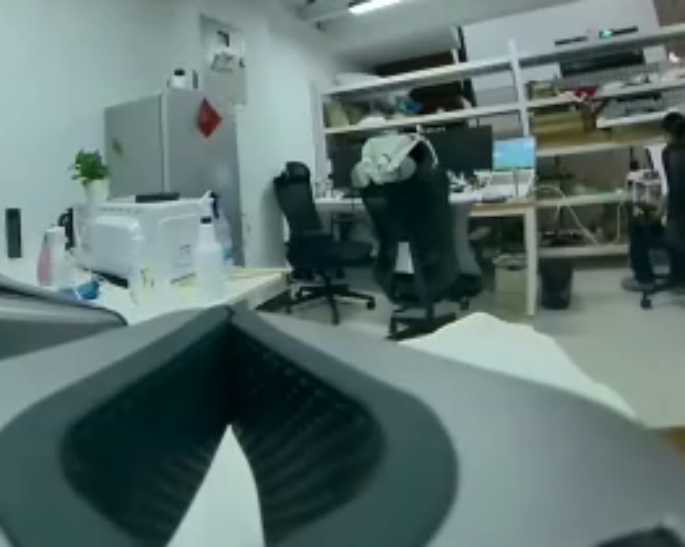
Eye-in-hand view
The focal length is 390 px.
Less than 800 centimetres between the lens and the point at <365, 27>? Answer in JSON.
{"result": true}
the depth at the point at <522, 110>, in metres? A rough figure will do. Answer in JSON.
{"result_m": 3.08}
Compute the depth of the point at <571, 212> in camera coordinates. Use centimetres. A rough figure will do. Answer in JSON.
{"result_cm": 331}
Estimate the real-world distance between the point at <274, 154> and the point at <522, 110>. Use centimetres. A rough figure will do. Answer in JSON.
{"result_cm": 210}
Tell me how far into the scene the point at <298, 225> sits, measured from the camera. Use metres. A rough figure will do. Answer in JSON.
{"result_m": 2.88}
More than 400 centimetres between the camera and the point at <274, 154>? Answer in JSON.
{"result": false}
